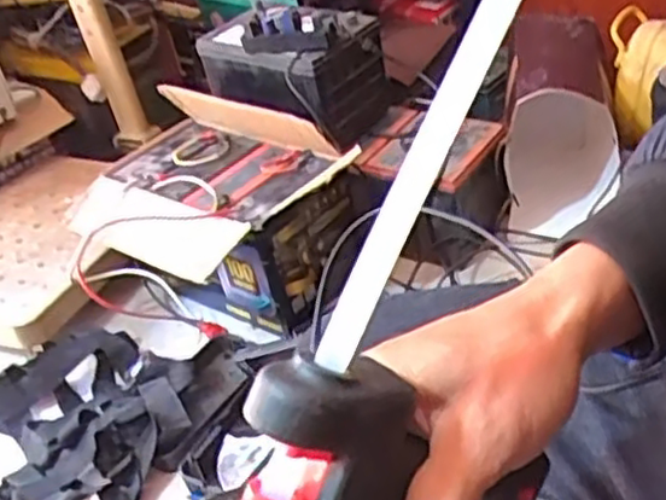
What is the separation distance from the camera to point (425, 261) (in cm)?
126.4

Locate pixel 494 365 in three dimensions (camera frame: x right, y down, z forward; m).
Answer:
(0.061, 0.044, 0.302)

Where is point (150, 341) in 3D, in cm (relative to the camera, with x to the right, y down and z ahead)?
(-25.2, 12.8, 118.1)

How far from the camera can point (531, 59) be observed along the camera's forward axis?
1.250 meters

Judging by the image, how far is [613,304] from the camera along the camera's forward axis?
0.336 m

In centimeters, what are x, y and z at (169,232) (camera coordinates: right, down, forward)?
(-21.0, -2.2, 110.4)

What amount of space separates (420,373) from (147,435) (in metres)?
0.796

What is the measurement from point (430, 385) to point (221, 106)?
961mm

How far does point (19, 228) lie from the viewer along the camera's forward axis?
134.2 centimetres

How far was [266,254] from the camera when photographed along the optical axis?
1116mm

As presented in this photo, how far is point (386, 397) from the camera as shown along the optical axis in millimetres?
275

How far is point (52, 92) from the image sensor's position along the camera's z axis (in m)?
1.469

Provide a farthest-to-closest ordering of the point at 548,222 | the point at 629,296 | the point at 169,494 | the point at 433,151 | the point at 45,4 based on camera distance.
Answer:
1. the point at 45,4
2. the point at 548,222
3. the point at 169,494
4. the point at 629,296
5. the point at 433,151

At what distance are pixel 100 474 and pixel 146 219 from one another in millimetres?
326

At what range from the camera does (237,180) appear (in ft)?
3.900

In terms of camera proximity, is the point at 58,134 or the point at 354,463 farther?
the point at 58,134

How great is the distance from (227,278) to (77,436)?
288mm

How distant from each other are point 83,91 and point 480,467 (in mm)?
1338

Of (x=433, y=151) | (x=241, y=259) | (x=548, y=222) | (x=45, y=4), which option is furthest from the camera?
(x=45, y=4)

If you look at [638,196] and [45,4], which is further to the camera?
[45,4]

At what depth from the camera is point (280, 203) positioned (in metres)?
1.097

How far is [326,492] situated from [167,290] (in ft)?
3.371

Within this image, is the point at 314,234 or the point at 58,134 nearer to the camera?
the point at 314,234
